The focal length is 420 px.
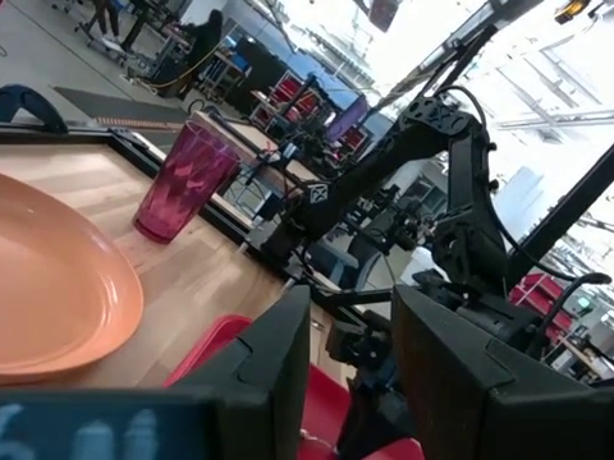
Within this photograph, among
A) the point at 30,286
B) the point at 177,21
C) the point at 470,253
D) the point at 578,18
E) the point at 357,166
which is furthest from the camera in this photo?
the point at 177,21

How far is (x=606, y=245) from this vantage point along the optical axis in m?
4.573

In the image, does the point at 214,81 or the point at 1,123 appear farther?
the point at 214,81

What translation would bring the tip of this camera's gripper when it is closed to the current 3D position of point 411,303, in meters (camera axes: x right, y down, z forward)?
(0.011, -0.003, -0.016)

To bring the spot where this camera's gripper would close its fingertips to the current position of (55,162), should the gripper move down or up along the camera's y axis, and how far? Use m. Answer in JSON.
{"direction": "up", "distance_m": 0.114}

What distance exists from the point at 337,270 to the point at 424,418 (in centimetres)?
186.6

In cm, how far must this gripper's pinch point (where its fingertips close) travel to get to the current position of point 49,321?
33.4

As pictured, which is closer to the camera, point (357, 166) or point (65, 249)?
point (65, 249)

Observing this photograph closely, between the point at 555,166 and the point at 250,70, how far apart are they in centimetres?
365.5

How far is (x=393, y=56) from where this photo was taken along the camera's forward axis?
492.8 centimetres

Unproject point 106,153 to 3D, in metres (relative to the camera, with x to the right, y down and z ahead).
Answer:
(-0.351, -0.133, 0.734)

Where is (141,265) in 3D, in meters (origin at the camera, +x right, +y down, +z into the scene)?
(-0.202, 0.043, 0.509)

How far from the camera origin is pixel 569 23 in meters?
3.201

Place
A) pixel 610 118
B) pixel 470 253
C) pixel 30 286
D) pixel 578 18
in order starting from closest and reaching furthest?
1. pixel 30 286
2. pixel 470 253
3. pixel 578 18
4. pixel 610 118

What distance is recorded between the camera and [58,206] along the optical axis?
0.436 m

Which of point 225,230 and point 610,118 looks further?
point 610,118

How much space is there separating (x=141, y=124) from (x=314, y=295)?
153.46 inches

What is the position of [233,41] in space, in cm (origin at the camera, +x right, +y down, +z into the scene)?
(-89.1, -229.4, 506.4)

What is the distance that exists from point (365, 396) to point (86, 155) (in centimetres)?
57.1

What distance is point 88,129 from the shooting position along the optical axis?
719 millimetres

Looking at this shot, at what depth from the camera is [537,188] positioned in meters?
4.351

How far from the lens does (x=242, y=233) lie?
0.797m

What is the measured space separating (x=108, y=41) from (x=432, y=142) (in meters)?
5.821

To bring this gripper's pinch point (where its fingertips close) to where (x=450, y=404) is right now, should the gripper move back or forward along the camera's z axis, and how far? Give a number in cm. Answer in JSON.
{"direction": "back", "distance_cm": 3.9}

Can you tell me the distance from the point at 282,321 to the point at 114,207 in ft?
1.873

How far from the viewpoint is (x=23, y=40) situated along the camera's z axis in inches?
162.57

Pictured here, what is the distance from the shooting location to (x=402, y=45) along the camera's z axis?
4840 millimetres
